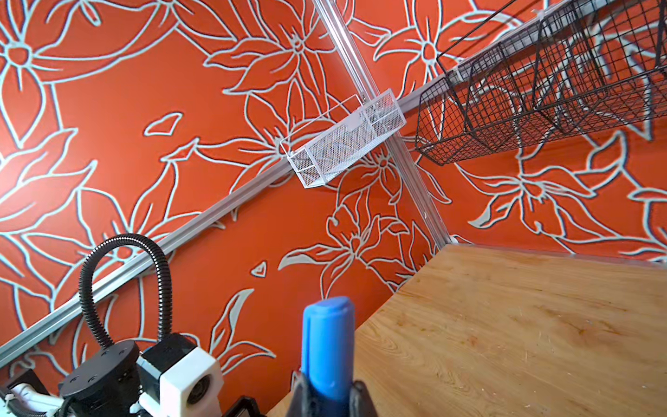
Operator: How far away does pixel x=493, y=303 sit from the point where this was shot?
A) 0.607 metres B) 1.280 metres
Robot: A
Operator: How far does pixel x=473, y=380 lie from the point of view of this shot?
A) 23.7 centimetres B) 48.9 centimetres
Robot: B
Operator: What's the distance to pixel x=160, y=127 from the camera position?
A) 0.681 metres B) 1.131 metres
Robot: A
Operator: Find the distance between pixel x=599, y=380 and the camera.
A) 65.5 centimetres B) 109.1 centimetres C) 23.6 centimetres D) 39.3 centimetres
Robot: D
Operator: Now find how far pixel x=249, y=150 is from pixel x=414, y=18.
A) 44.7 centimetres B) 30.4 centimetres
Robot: A
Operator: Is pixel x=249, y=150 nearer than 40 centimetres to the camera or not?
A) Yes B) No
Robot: B
